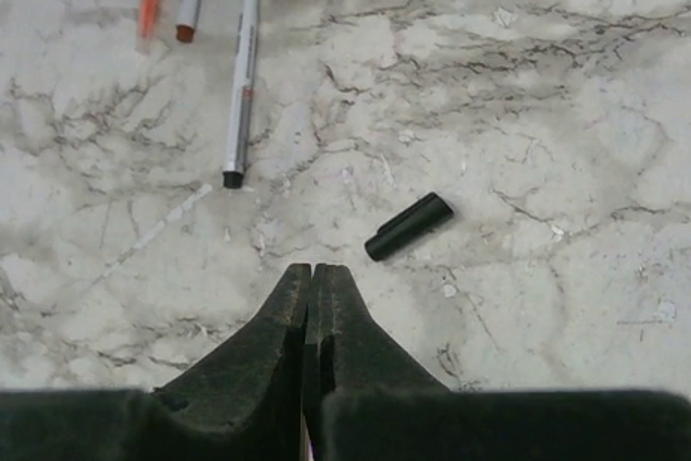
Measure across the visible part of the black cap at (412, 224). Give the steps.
Physical size: about 4.2 cm
Edges: (368, 255), (446, 201)
Size in the image = sqrt((446 - 368)^2 + (255 - 201)^2) = 95 px
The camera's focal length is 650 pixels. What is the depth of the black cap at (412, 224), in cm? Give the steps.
Distance = focal length * physical size / size in the image = 650 * 4.2 / 95 = 28.7 cm
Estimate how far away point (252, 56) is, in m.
0.352
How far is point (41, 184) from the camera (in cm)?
42.8
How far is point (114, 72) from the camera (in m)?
0.416
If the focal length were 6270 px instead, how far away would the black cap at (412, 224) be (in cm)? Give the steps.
Distance = focal length * physical size / size in the image = 6270 * 4.2 / 95 = 277.2 cm
